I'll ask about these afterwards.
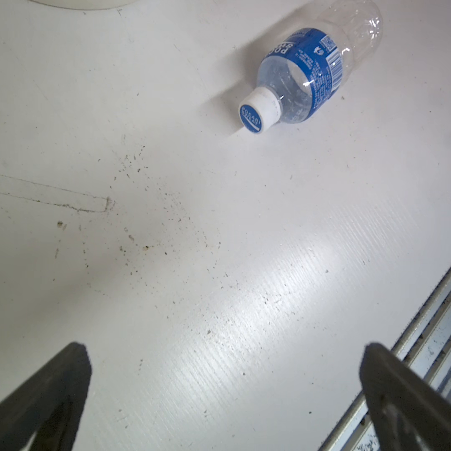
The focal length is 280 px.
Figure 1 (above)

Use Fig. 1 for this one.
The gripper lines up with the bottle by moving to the right.
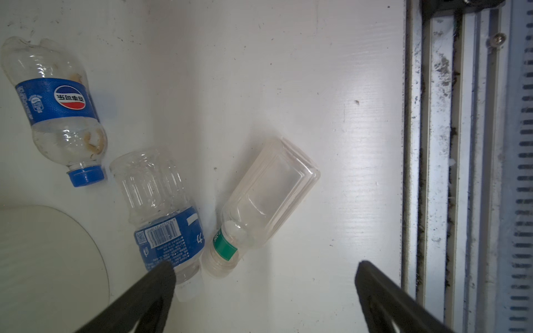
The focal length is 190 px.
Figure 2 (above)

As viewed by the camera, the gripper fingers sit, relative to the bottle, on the right.
